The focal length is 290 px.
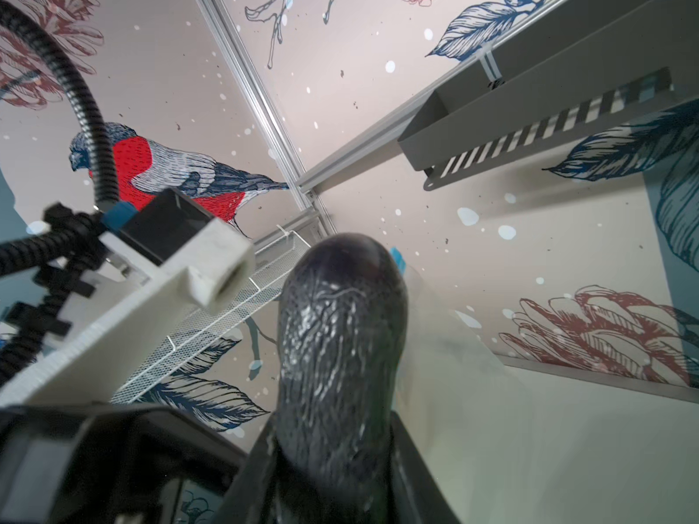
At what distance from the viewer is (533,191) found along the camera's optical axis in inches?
15.99

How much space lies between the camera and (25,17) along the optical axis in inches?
4.73

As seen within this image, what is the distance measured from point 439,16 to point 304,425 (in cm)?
47.1

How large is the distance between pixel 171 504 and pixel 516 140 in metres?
0.302

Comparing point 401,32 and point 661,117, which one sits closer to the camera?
point 661,117

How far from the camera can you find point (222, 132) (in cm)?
62.1

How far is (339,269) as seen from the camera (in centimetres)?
7.4

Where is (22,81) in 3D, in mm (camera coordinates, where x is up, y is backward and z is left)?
(272, -441, 528)

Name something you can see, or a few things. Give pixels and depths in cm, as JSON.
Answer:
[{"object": "long dark purple eggplant", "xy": [339, 346], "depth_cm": 7.1}]

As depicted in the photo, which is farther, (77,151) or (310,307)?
(77,151)

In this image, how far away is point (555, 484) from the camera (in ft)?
1.111

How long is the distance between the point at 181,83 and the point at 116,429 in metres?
0.691

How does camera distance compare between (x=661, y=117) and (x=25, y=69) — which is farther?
(x=25, y=69)

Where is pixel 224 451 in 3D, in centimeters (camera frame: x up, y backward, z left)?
(-6.1, -9.9, 4.3)

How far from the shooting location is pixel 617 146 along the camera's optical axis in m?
0.331

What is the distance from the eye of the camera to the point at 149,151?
54.0cm

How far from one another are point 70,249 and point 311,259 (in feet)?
0.334

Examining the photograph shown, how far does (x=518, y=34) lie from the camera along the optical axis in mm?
293
